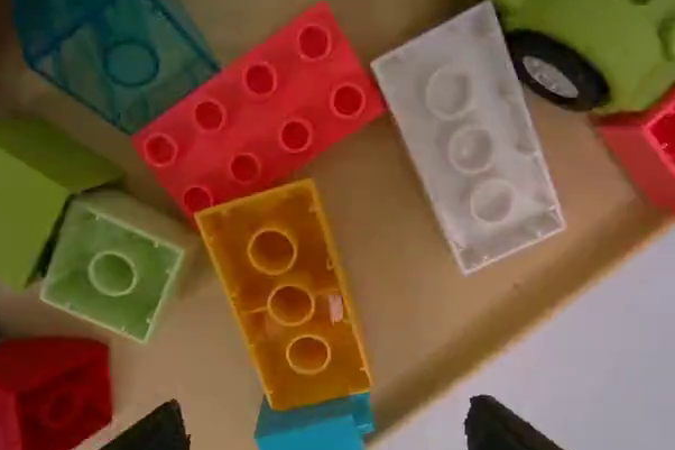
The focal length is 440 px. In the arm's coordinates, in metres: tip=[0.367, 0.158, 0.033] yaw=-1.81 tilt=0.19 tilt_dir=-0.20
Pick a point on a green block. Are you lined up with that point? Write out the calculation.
Green block: at (120, 258)
Where the gripper would land: (328, 348)
Gap right in the picture ~ -0.058 m
Gap up in the picture ~ 0.027 m
Picture right, in the arm's axes = (cos(yaw), sin(yaw)) = (cos(-1.81), sin(-1.81)) = (-0.237, -0.972)
Picture up, in the arm's axes = (-sin(yaw), cos(yaw)) = (0.972, -0.237)
Move = gap right * picture right + gap up * picture up = -0.058 * (-0.237, -0.972) + 0.027 * (0.972, -0.237) = (0.040, 0.050) m
Target = tip + move = (0.367, 0.158) + (0.040, 0.050) = (0.407, 0.208) m
Length of the move = sqrt(0.040**2 + 0.050**2) = 0.064 m
Lined up (within 0.02 m)? 0.064 >= 0.02, so no
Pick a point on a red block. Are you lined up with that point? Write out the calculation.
Red block: at (33, 394)
Where the gripper would land: (328, 348)
Gap right in the picture ~ -0.088 m
Gap up in the picture ~ -0.013 m
Picture right, in the arm's axes = (cos(yaw), sin(yaw)) = (cos(-1.81), sin(-1.81)) = (-0.237, -0.972)
Picture up, in the arm's axes = (-sin(yaw), cos(yaw)) = (0.972, -0.237)
Move = gap right * picture right + gap up * picture up = -0.088 * (-0.237, -0.972) + (-0.013) * (0.972, -0.237) = (0.008, 0.089) m
Target = tip + move = (0.367, 0.158) + (0.008, 0.089) = (0.375, 0.247) m
Length of the move = sqrt(0.008**2 + 0.089**2) = 0.089 m
Lined up (within 0.02 m)? 0.089 >= 0.02, so no
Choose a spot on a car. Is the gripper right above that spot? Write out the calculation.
Car: at (593, 51)
Where the gripper would land: (328, 348)
Gap right in the picture ~ 0.060 m
Gap up in the picture ~ 0.078 m
Picture right, in the arm's axes = (cos(yaw), sin(yaw)) = (cos(-1.81), sin(-1.81)) = (-0.237, -0.972)
Picture up, in the arm's axes = (-sin(yaw), cos(yaw)) = (0.972, -0.237)
Move = gap right * picture right + gap up * picture up = 0.060 * (-0.237, -0.972) + 0.078 * (0.972, -0.237) = (0.062, -0.077) m
Target = tip + move = (0.367, 0.158) + (0.062, -0.077) = (0.429, 0.081) m
Length of the move = sqrt(0.062**2 + (-0.077)**2) = 0.099 m
Lined up (within 0.02 m)? 0.099 >= 0.02, so no
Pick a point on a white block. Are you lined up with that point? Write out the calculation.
White block: at (449, 84)
Where the gripper would land: (328, 348)
Gap right in the picture ~ 0.032 m
Gap up in the picture ~ 0.073 m
Picture right, in the arm's axes = (cos(yaw), sin(yaw)) = (cos(-1.81), sin(-1.81)) = (-0.237, -0.972)
Picture up, in the arm's axes = (-sin(yaw), cos(yaw)) = (0.972, -0.237)
Move = gap right * picture right + gap up * picture up = 0.032 * (-0.237, -0.972) + 0.073 * (0.972, -0.237) = (0.063, -0.048) m
Target = tip + move = (0.367, 0.158) + (0.063, -0.048) = (0.430, 0.110) m
Length of the move = sqrt(0.063**2 + (-0.048)**2) = 0.079 m
Lined up (within 0.02 m)? 0.079 >= 0.02, so no
